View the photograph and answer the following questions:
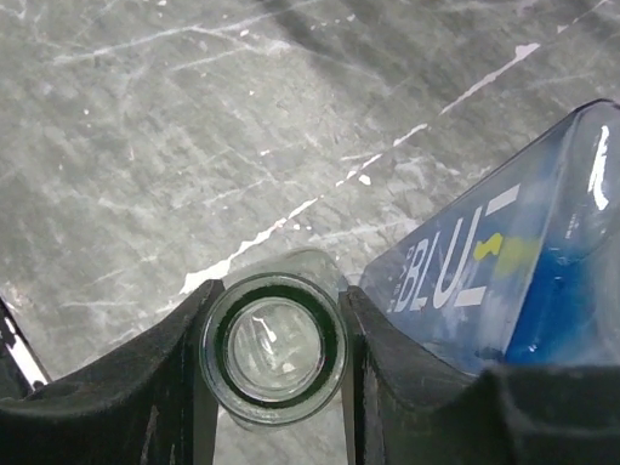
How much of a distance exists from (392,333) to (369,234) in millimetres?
273

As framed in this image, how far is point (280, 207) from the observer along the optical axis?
0.38 meters

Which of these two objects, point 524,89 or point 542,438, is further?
point 524,89

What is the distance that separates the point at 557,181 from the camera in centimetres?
10.2

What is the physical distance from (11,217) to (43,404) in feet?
1.15

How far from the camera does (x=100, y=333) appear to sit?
355mm

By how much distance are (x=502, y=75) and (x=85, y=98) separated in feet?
1.03

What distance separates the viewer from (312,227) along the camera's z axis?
14.73 inches

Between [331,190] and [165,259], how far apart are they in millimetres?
127

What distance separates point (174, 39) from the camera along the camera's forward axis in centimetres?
39.5

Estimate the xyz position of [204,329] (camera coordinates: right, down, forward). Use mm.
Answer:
(-23, 21, 115)

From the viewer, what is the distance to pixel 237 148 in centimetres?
38.2

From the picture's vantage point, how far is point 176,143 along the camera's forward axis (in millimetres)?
380

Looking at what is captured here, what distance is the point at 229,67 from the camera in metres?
0.39

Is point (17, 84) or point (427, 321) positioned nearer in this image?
point (427, 321)

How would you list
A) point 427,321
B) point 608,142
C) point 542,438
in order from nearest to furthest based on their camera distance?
point 542,438
point 608,142
point 427,321

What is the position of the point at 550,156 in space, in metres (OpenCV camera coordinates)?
(0.050, -0.016, 0.109)
